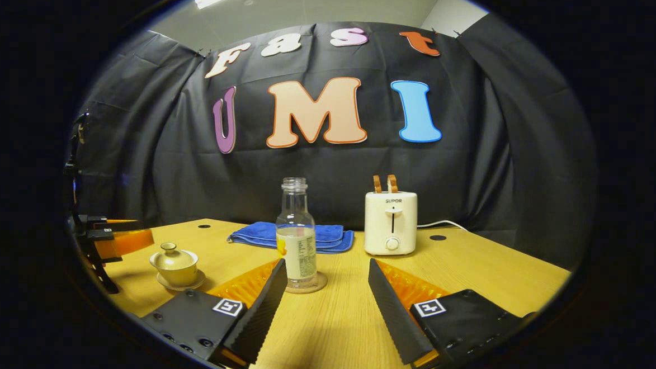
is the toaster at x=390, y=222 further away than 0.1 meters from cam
yes

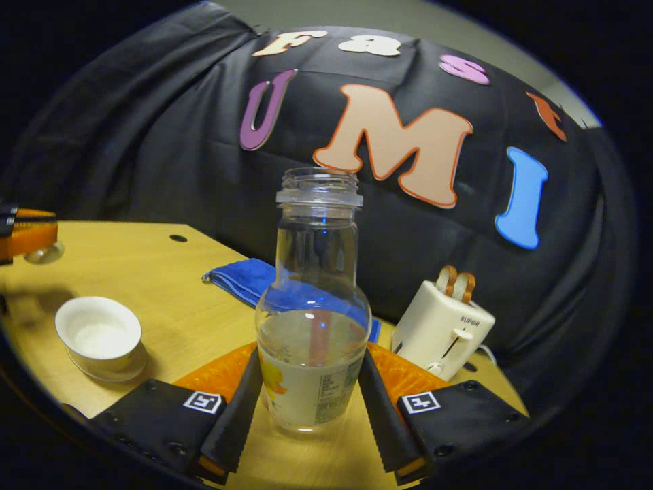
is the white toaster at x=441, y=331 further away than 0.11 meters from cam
yes

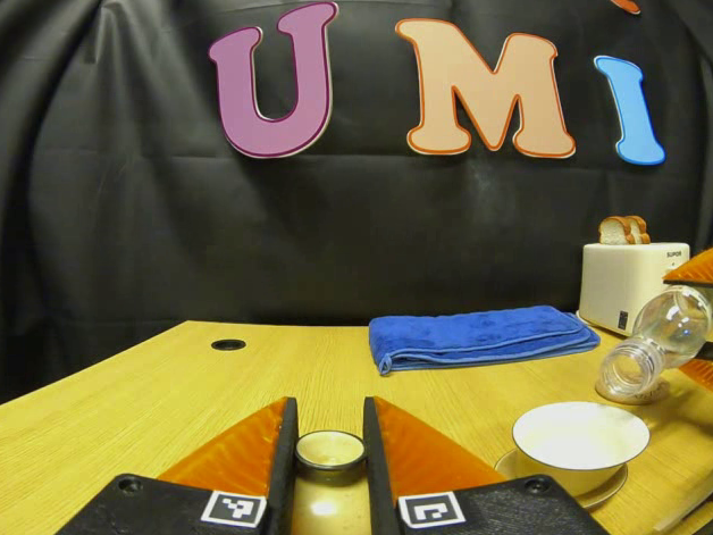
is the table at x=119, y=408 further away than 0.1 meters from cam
yes

